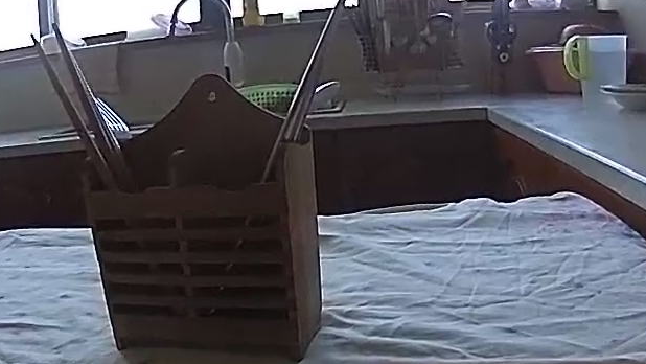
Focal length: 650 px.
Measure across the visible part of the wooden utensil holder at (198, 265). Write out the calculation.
Actual span ≈ 15.5 cm
Opposite edges: (103, 289), (317, 242)
Span in the image = sqrt((317 - 103)^2 + (289 - 242)^2) = 219 px
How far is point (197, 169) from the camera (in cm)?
41.9
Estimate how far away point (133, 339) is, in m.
0.442
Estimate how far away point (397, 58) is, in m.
1.784
